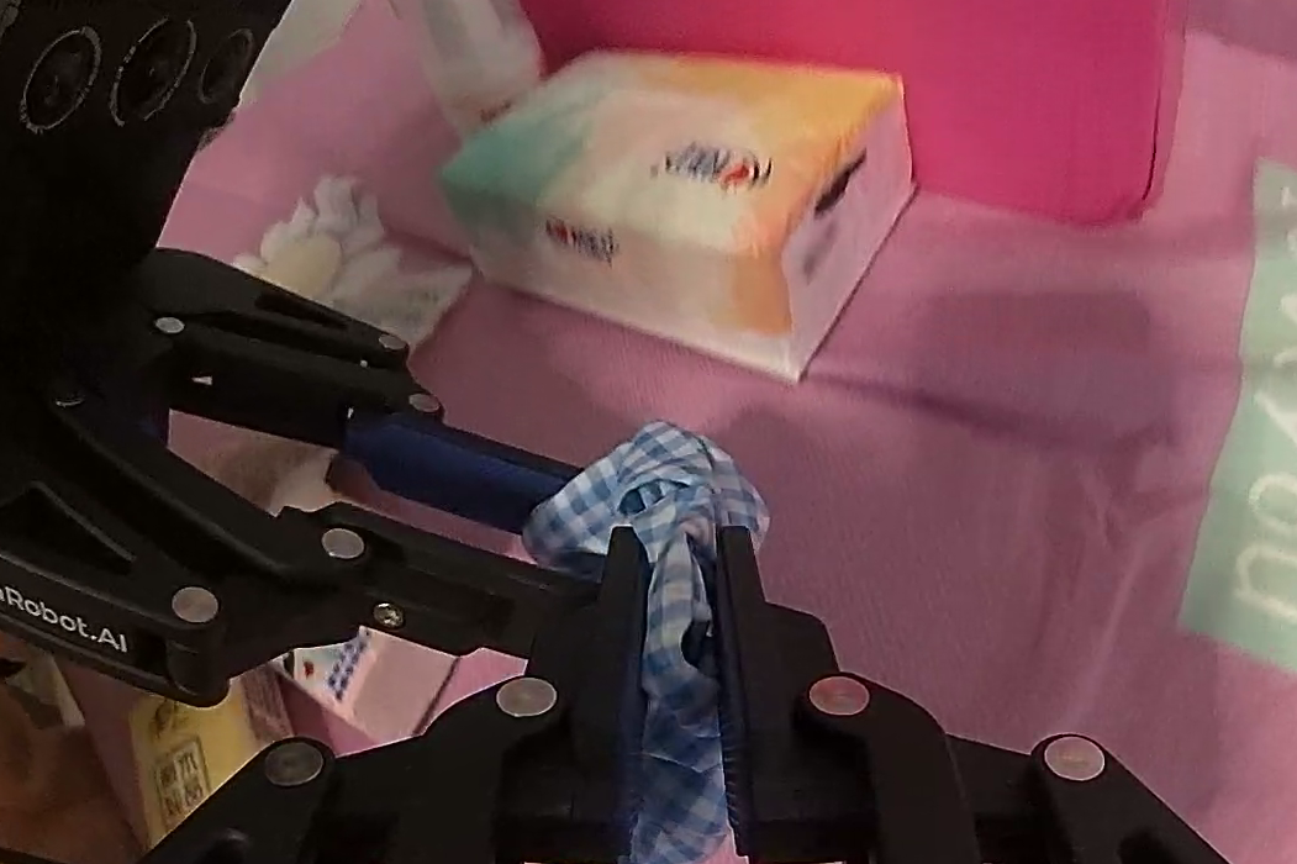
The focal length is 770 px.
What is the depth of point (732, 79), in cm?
22.5
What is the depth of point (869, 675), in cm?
15.8
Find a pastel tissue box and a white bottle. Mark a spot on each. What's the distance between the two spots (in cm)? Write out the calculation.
Pastel tissue box: at (679, 204), depth ~ 19.2 cm
White bottle: at (463, 19), depth ~ 24.3 cm
Offset across the image ~ 11.0 cm
Depth offset = 24.3 - 19.2 = 5.1 cm
Straight-line distance = sqrt(offset across the image**2 + depth offset**2) = sqrt(11.0**2 + 5.1**2) = 12.1 cm
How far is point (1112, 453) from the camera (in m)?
0.175
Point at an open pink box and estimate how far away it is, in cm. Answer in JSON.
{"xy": [864, 31], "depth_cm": 20.6}
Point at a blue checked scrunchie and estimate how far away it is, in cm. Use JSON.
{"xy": [667, 475], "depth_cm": 14.3}
